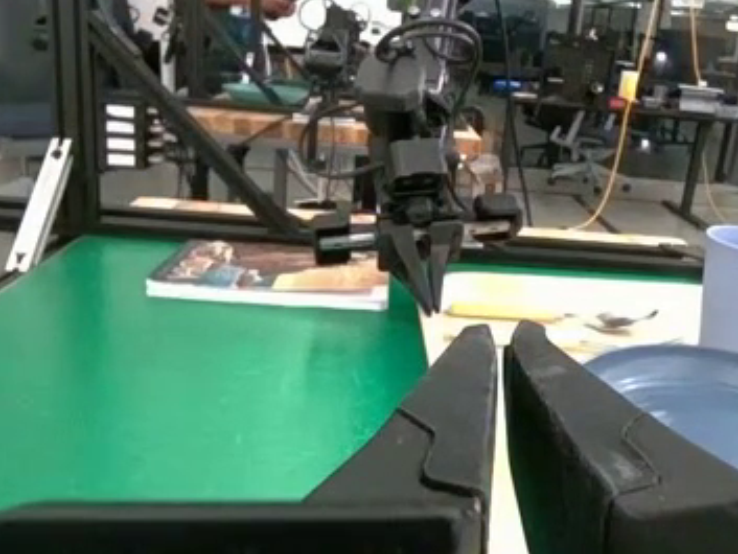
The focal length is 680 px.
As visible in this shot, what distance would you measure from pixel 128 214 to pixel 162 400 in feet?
1.327

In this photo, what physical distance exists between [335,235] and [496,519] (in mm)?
308

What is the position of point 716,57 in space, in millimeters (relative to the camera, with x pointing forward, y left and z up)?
(4221, -2315, 1465)

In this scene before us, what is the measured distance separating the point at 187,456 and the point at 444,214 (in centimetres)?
28.6

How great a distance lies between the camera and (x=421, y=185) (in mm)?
573

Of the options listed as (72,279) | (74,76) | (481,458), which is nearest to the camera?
(481,458)

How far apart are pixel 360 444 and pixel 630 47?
4349 millimetres

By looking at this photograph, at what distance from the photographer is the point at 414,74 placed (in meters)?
0.572

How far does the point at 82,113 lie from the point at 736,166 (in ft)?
16.473

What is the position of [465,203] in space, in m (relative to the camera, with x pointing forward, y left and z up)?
(0.601, -0.087, 0.066)

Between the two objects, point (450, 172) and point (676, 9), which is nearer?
point (450, 172)

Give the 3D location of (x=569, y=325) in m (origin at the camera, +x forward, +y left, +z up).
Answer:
(0.604, -0.183, -0.044)

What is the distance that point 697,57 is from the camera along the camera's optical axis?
4146 millimetres

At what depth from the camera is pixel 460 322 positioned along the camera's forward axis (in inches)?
23.42

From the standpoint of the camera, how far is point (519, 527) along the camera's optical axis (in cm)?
36.0

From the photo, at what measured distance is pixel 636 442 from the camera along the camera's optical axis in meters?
0.067

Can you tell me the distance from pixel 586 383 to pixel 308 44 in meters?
1.694

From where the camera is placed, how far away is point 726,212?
4.285 metres

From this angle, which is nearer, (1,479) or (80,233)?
(1,479)

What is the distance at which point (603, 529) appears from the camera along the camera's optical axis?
60 mm

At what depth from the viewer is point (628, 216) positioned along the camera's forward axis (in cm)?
403.0

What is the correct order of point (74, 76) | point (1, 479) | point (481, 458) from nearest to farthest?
point (481, 458) < point (1, 479) < point (74, 76)

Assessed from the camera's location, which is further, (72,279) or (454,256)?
(72,279)
